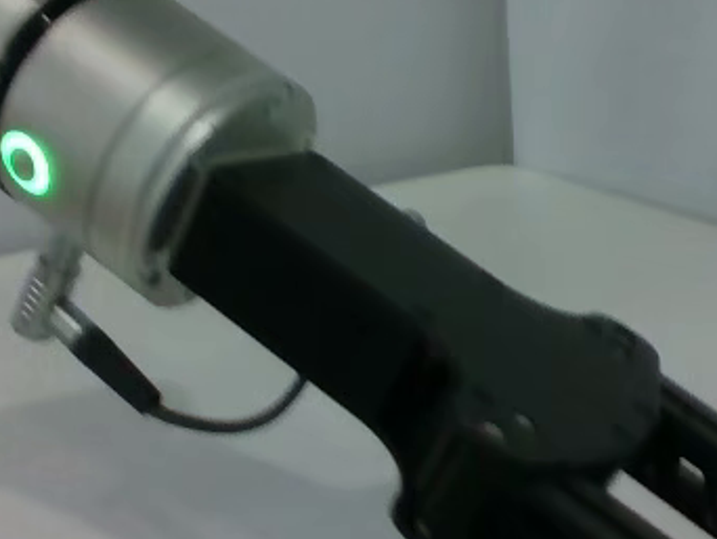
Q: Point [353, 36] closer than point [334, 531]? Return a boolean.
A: false
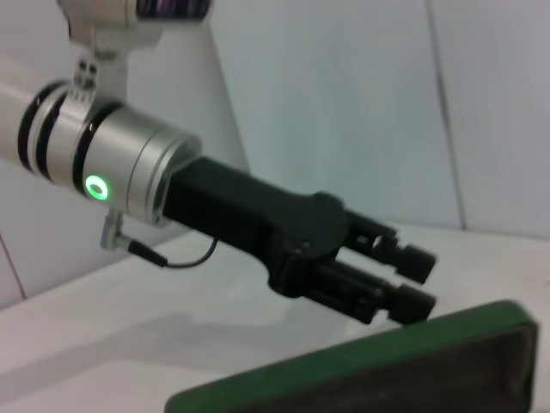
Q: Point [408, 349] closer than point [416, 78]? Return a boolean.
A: true
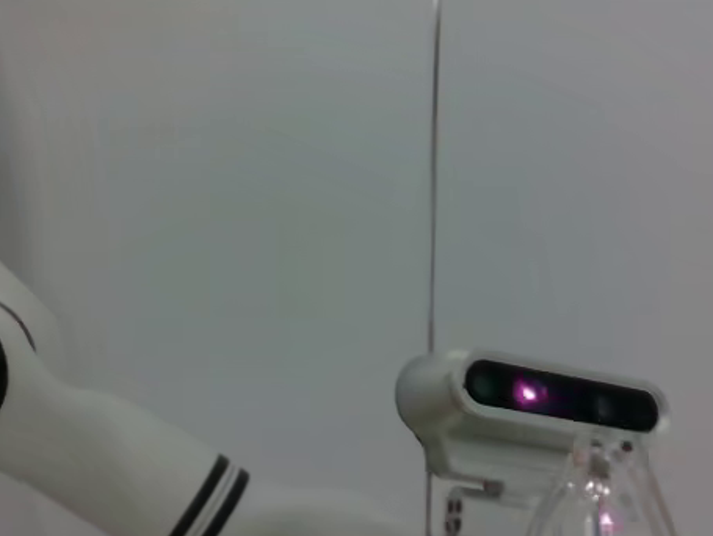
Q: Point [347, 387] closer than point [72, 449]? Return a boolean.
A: false
